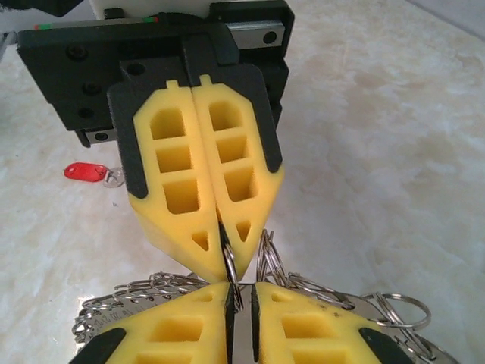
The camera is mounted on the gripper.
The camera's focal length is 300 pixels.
Operator: Is it a move to the right to line the TCP up with the red-headed key at (85, 172)?
Robot: No.
Operator: How far ahead along the tool axis is the red-headed key at (85, 172) from the TCP? Roughly is fine.
Robot: ~216 mm.
